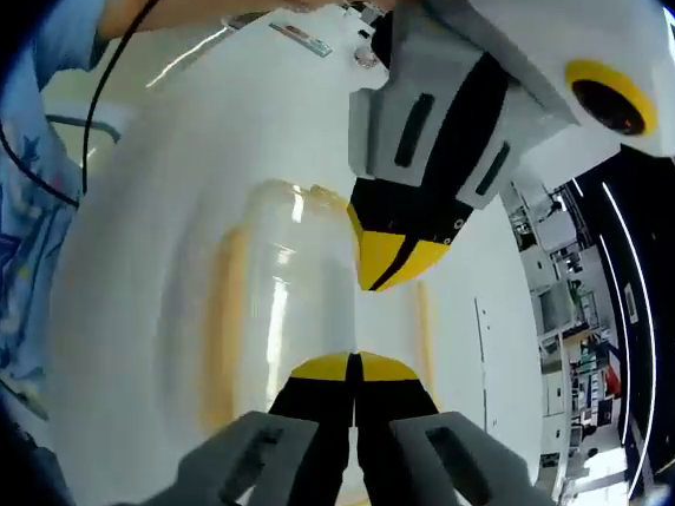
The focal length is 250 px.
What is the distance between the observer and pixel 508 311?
525 millimetres

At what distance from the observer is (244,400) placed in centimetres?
15.0

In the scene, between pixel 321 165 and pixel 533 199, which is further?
pixel 533 199

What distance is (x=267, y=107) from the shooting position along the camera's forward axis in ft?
0.901

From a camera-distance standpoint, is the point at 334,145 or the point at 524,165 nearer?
the point at 334,145

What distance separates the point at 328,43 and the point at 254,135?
52.1 cm

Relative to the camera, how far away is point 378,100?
0.067 meters

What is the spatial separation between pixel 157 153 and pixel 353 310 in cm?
24.4

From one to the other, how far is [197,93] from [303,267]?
0.793 ft

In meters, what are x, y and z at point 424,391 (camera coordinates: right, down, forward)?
(0.030, 0.049, 0.074)

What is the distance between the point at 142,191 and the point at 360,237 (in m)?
0.184

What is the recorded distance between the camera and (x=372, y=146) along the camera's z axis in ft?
0.258

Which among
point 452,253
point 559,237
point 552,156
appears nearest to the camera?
point 452,253

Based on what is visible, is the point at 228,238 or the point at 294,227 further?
the point at 294,227

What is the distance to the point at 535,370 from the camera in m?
0.574

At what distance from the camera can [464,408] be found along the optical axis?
0.288 metres

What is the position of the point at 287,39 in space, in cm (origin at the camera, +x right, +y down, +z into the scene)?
(-12.1, -47.0, 39.1)

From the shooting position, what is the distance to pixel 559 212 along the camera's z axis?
5.318 ft

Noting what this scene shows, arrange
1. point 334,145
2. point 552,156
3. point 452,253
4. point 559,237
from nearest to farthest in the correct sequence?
point 334,145 → point 452,253 → point 559,237 → point 552,156

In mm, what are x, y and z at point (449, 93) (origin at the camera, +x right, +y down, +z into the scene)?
(36, -53, 64)

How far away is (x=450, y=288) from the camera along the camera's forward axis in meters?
0.372

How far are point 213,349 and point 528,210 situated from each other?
8.925 ft

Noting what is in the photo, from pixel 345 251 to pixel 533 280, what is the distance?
2256mm
